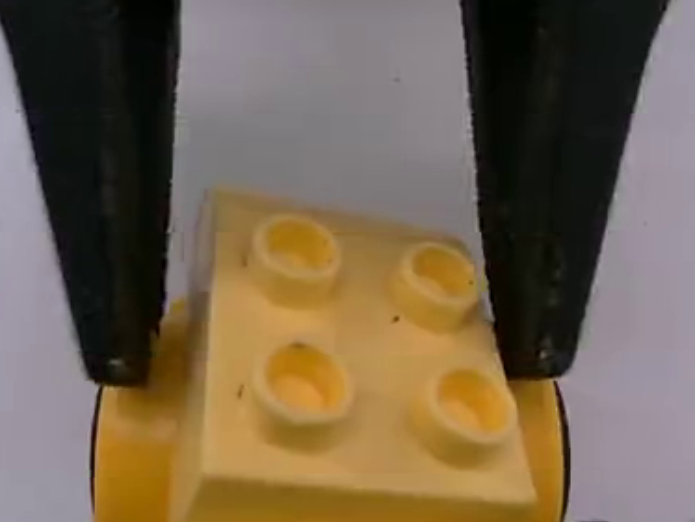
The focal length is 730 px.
how far between the askew brick @ x=352, y=376 and point x=552, y=482
I need it in metres. No need to be exact.
=> 0.03
I want the one farther from the camera, the askew brick @ x=352, y=376 or point x=623, y=240.
=> point x=623, y=240
Tell me the distance from the viewpoint to point x=21, y=52. I need it in metres. No need to be exact.
=> 0.07
Which one's further back, point x=550, y=329 or point x=173, y=223?
=> point x=173, y=223
